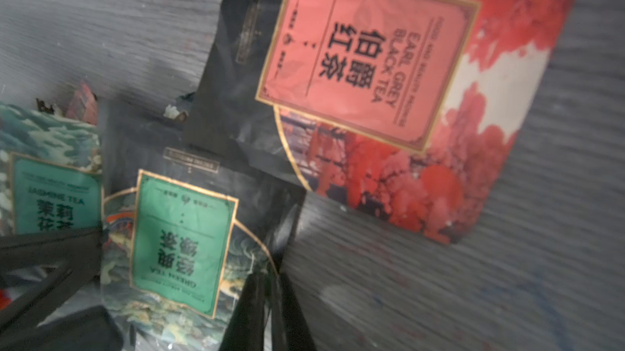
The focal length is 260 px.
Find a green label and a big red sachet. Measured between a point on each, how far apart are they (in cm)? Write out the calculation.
Green label: pixel (183, 216), depth ≈ 8.3 cm
Big red sachet: pixel (390, 24), depth ≈ 6.5 cm
Gap across the image ≈ 7.9 cm
Depth gap = 8.3 - 6.5 = 1.8 cm
Distance = √(gap across the image² + depth gap²) = √(7.9² + 1.8²) = 8.1 cm
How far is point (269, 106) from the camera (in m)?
0.08
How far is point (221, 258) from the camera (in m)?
0.08
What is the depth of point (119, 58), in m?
0.12
